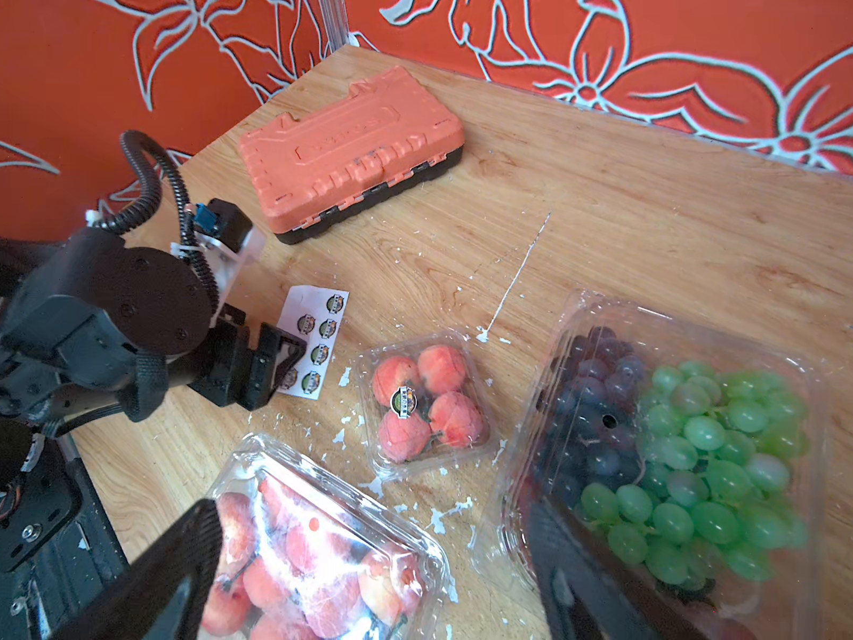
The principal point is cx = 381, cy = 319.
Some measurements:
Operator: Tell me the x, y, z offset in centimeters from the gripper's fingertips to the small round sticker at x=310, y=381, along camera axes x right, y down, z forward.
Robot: -6.7, 1.4, 26.6
